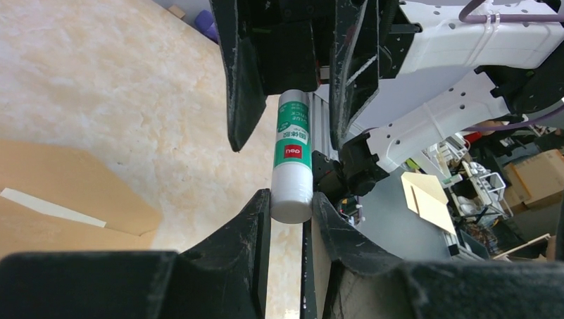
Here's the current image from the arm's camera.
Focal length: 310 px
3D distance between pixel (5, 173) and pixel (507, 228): 4.478 m
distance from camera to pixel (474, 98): 0.418 m
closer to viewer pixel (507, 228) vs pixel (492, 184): Pixel (492, 184)
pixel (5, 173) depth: 0.311 m
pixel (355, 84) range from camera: 0.196 m
